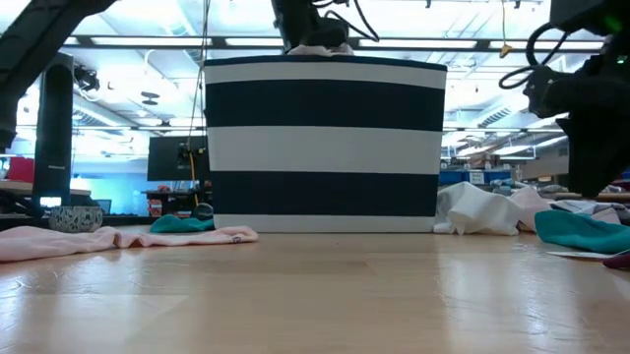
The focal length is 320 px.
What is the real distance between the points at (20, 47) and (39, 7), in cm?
5.7
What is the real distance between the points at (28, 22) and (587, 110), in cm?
63.5
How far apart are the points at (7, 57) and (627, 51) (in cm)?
68.1
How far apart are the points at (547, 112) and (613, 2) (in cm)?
14.2
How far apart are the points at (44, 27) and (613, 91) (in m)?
0.612
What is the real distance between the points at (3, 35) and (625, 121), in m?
0.711
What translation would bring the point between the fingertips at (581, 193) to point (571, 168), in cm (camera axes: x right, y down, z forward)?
-2.3, -2.7, -1.5
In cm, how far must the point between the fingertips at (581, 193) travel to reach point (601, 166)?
4.3
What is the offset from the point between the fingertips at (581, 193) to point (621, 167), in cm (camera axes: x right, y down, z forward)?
3.8, -2.8, -0.7
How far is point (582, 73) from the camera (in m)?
0.346
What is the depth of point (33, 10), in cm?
39.7
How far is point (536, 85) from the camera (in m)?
0.366
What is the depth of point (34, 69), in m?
0.416
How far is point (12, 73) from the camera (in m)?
0.388
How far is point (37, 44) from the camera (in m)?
0.401
